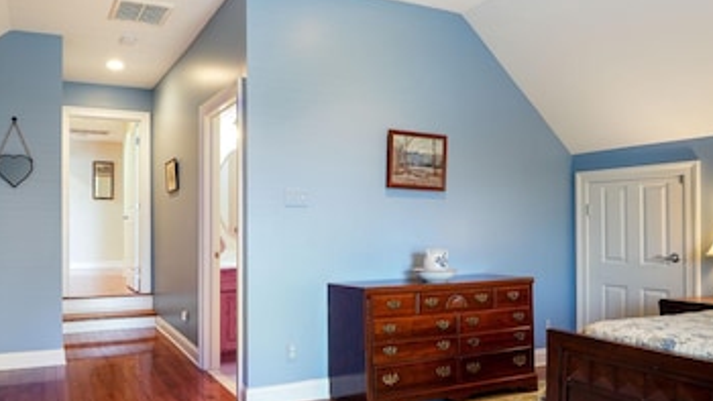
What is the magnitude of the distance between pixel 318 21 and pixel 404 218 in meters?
1.45

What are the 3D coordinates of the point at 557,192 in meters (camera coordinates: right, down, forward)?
(1.61, -0.05, 4.88)

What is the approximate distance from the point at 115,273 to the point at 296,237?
5.98 meters

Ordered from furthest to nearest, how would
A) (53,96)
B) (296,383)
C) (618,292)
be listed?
(618,292), (53,96), (296,383)

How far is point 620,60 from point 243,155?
2661 mm

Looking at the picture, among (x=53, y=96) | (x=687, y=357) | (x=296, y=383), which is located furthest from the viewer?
(x=53, y=96)

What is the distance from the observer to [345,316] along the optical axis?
3267 millimetres

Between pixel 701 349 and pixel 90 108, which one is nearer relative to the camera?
pixel 701 349

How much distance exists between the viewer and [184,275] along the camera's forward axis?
4.46 m

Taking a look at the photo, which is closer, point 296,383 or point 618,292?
point 296,383

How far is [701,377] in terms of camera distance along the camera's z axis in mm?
2071

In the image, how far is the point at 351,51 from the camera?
3665 mm

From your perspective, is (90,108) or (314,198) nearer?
(314,198)

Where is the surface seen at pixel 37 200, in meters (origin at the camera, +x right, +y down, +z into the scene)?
(-2.50, -0.01, 3.80)

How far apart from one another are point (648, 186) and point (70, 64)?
5.04m

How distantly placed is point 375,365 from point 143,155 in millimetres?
3829

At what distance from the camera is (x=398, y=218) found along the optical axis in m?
3.82

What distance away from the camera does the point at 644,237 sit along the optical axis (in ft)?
15.2

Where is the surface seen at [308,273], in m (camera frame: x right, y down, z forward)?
(-0.32, 0.47, 3.39)

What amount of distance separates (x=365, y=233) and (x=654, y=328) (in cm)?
171

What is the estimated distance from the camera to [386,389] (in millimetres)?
3105

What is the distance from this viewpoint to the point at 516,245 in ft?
14.9

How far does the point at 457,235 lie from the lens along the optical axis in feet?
13.6
